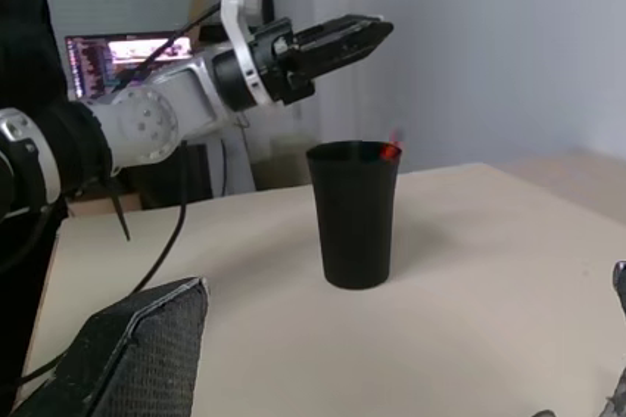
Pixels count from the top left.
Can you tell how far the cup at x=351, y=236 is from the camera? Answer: Roughly 48.9 cm
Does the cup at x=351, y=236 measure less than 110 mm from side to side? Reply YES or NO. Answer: YES
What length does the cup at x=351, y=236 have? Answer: Roughly 13.2 cm
